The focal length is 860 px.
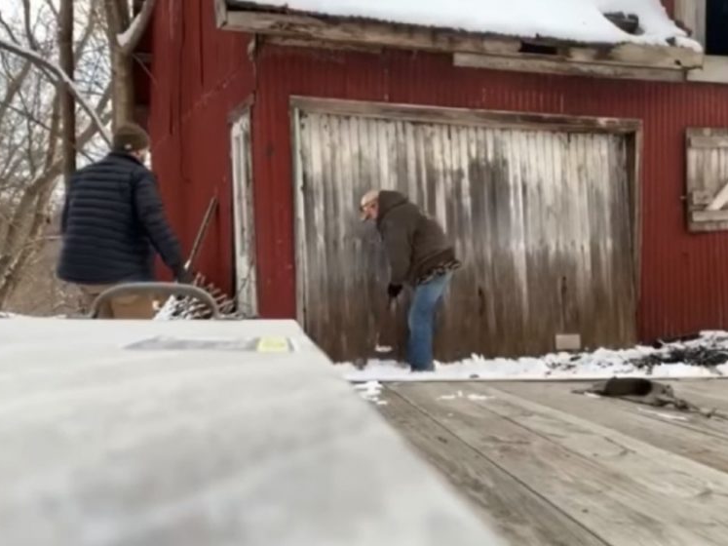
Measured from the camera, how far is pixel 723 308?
9.26 m

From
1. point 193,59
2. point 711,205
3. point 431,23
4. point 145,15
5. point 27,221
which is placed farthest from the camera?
point 27,221

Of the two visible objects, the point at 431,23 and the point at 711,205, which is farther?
the point at 711,205

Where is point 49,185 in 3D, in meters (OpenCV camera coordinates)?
(-8.28, -2.30, 22.76)

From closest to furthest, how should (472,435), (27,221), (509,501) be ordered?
1. (509,501)
2. (472,435)
3. (27,221)

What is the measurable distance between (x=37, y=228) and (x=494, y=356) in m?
18.8

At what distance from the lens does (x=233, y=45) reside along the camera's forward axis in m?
8.40

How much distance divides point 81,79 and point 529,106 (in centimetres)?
1651

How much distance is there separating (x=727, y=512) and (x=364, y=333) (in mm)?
6455

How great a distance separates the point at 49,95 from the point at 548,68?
67.2 feet

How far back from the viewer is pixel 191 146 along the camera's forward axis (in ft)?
37.2

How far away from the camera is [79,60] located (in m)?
21.8

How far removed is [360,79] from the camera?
7700 mm

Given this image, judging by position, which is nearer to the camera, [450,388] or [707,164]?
[450,388]

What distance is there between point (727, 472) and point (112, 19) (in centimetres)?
1440

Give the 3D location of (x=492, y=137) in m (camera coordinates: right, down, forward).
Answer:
(1.24, -1.30, 8.26)

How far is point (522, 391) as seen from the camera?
2897mm

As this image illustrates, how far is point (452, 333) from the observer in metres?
8.15

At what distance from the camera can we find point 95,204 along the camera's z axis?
5.40 meters

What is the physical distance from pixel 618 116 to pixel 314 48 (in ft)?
10.7

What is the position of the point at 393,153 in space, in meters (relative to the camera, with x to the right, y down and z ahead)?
(0.27, -1.09, 7.87)

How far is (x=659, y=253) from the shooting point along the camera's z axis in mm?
8936

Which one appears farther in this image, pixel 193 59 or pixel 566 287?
pixel 193 59
